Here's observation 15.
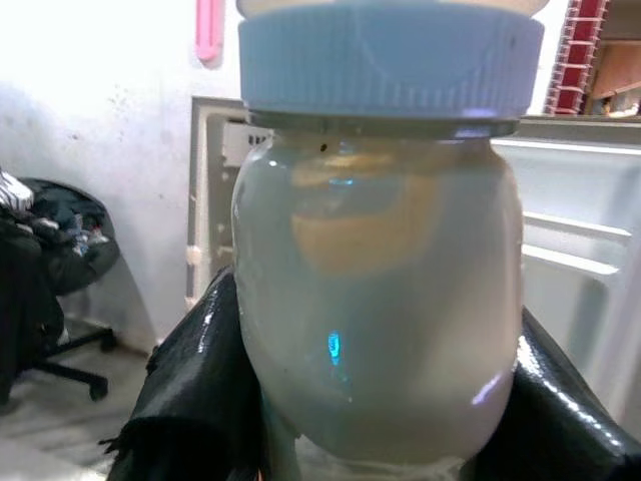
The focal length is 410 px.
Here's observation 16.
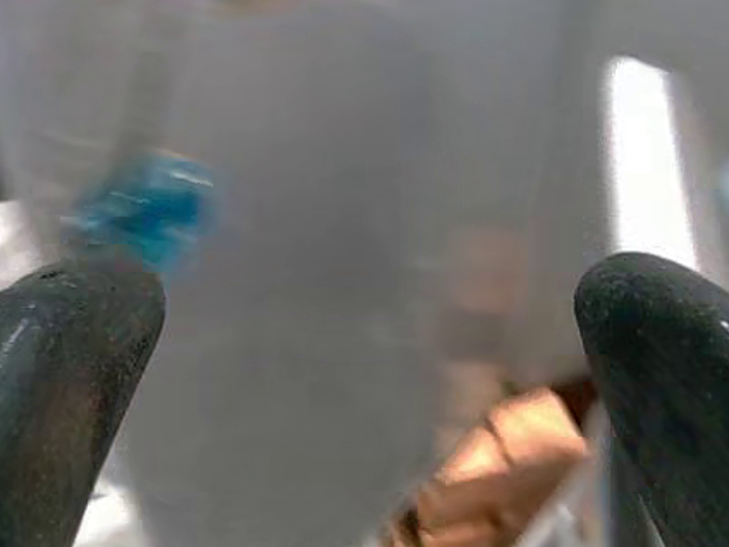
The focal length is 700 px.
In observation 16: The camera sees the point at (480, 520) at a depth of 850 mm.
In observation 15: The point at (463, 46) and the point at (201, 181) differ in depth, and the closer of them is the point at (463, 46).
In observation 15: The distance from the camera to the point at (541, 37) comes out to 67 mm.
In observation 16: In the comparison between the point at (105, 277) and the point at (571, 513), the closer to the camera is the point at (105, 277).
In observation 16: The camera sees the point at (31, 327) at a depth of 68 mm.
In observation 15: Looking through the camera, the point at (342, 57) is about 62 mm away.
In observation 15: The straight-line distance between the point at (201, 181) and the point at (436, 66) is 870 mm.
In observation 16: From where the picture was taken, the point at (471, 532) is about 860 mm away.
